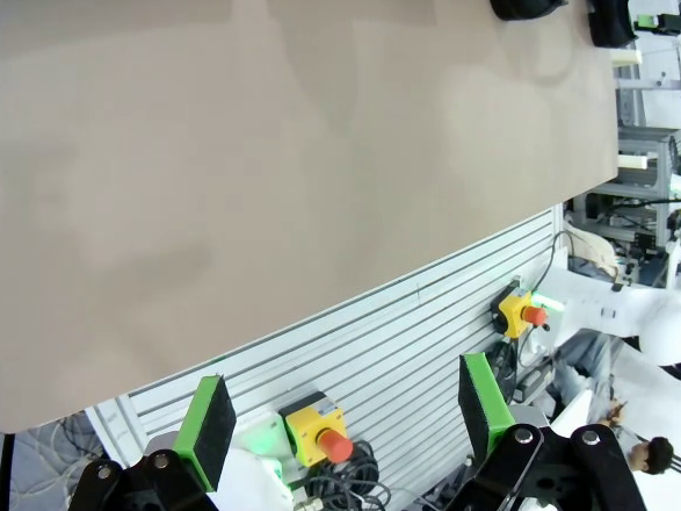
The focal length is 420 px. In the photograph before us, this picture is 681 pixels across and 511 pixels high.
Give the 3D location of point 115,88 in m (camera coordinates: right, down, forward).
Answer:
(-0.168, -0.124, 0.266)

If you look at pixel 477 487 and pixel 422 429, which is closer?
pixel 477 487

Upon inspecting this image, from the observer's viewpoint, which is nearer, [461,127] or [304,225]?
[304,225]

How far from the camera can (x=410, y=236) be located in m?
0.47

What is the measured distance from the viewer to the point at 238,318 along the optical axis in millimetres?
362

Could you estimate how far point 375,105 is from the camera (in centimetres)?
40.7

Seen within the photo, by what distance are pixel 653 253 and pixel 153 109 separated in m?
2.94

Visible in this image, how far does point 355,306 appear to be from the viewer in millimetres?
624

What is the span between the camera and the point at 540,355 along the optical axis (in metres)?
1.02

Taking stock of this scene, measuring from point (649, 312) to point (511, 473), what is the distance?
833 mm

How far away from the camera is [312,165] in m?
0.38

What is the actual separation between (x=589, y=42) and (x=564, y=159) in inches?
11.91

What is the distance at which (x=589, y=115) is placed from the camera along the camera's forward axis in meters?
0.71

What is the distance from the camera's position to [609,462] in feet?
0.25

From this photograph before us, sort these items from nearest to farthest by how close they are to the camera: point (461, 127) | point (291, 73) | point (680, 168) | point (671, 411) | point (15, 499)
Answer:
point (291, 73)
point (461, 127)
point (15, 499)
point (680, 168)
point (671, 411)

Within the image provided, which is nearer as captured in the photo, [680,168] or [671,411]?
[680,168]

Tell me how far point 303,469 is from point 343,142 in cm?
50.1

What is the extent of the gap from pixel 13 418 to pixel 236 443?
33.6 cm

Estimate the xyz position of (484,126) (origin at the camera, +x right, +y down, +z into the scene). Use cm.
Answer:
(18.9, -17.0, 51.4)

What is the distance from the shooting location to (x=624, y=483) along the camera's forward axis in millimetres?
69

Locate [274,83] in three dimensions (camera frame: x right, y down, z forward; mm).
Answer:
(-57, -149, 340)

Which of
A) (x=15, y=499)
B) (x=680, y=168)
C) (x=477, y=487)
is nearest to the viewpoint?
(x=477, y=487)

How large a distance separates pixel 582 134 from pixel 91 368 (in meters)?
0.85
